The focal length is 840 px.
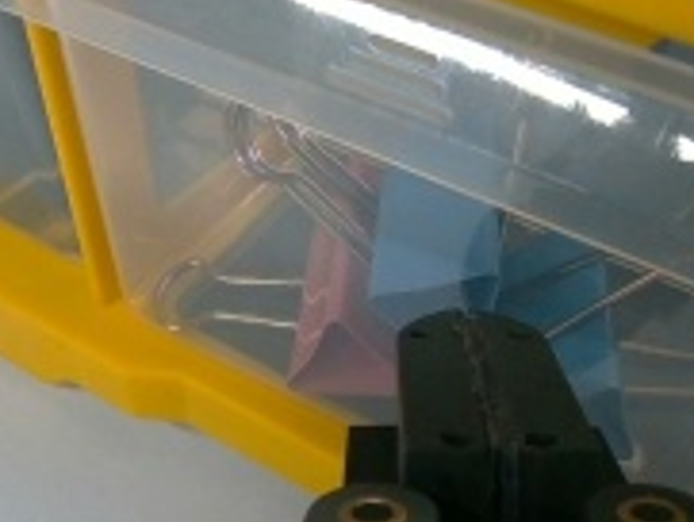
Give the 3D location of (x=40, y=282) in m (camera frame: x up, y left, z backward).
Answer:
(-0.004, 0.058, -0.161)

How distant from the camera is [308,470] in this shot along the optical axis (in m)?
0.141

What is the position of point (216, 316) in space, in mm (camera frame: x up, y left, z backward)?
(-10, 22, -143)

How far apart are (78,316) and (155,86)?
0.056 meters

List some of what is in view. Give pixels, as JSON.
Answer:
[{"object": "clear plastic bottom-middle drawer", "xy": [542, 232]}]

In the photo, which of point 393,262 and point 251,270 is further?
point 251,270

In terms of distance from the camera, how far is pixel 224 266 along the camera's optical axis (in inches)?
5.32

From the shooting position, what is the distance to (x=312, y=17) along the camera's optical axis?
0.288 feet

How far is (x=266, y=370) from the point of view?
144 millimetres

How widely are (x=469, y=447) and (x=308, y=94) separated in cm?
4.3

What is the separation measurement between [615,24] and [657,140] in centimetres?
1.1

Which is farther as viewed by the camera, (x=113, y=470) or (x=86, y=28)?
(x=113, y=470)

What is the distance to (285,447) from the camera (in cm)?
14.2

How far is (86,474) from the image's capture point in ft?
0.519

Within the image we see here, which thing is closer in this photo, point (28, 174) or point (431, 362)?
point (431, 362)

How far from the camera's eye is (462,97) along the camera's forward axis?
0.084 meters

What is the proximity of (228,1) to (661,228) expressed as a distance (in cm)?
5.1

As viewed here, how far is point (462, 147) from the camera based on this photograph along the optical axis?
0.285ft
